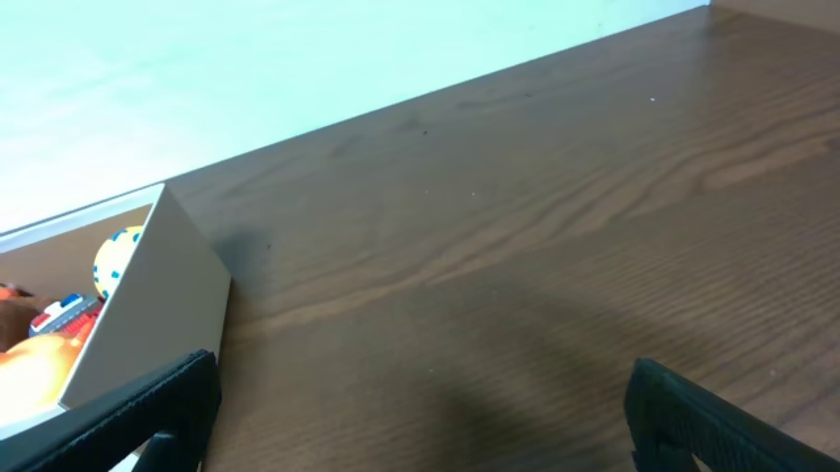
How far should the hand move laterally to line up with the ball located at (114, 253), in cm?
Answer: 20.6 centimeters left to line up with the ball located at (114, 253).
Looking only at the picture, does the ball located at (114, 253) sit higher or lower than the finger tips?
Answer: In the picture, the ball located at (114, 253) appears higher than the finger tips.
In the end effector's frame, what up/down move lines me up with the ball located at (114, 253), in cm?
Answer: The up/down offset of the ball located at (114, 253) from the tool axis, in the tool frame, is 6.0 centimeters down.
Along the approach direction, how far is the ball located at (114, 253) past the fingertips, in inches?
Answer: About 7.2 inches along the axis.
